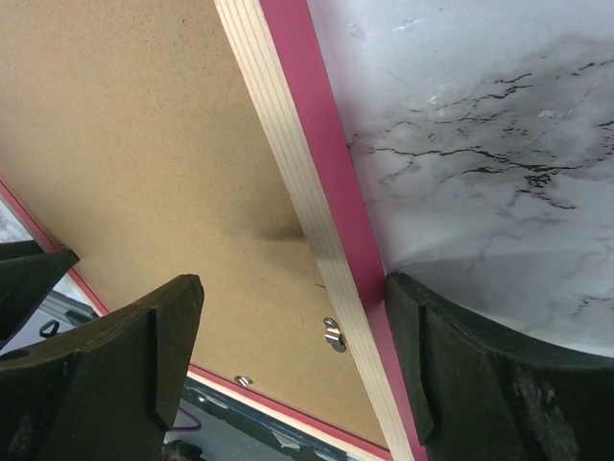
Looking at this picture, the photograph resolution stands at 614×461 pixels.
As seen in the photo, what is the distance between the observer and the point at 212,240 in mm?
190

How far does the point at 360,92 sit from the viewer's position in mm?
107

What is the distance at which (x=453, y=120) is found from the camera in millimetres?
99

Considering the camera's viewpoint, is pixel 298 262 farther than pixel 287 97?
Yes

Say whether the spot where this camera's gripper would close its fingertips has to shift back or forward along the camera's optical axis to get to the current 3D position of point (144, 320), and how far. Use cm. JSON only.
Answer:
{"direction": "back", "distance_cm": 5.2}

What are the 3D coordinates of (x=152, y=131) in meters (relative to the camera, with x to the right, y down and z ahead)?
(-0.069, -0.044, 0.164)

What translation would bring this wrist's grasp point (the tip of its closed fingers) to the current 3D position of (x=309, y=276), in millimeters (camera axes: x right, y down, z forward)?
(6, -1, 15)

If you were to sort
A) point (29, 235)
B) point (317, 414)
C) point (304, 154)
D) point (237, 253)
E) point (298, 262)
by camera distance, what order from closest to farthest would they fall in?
point (304, 154), point (298, 262), point (237, 253), point (317, 414), point (29, 235)

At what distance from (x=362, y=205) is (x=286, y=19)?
0.062 m

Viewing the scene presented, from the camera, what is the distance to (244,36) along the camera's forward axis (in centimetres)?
10.2

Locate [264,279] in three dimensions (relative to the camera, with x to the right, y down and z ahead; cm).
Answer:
(-2.2, 2.3, 18.5)

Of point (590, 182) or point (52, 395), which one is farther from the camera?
point (590, 182)

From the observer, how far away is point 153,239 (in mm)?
227

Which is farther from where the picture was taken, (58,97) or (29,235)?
(29,235)

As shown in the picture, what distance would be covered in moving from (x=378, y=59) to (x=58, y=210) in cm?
28.7

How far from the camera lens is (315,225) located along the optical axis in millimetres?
128

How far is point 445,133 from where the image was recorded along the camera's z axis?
0.334ft

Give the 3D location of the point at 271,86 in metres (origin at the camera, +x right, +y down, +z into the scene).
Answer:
(-0.011, -0.041, 0.106)

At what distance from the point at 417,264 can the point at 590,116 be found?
7.0cm

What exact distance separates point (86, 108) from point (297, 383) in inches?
7.60

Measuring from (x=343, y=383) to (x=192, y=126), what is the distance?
0.150 metres

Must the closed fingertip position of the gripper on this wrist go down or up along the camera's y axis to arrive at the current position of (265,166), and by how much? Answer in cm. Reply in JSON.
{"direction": "up", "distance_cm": 4.4}

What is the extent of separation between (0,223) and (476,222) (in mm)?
484

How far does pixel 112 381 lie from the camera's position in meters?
0.081

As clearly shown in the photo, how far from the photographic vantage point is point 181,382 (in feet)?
0.405

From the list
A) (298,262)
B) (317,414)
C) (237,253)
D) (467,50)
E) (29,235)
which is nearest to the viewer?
(467,50)

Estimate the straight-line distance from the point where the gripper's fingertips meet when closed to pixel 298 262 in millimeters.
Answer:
15
